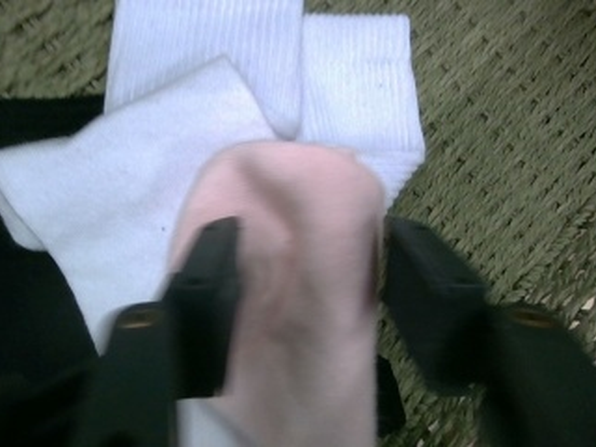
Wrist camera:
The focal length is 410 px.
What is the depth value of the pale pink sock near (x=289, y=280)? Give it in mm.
~88 millimetres.
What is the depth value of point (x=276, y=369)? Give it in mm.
~88 millimetres.
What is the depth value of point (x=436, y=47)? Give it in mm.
~187 millimetres.
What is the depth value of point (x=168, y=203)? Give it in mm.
~125 millimetres.
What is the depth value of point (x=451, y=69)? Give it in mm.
~187 millimetres.
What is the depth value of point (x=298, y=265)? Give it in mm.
~86 millimetres.
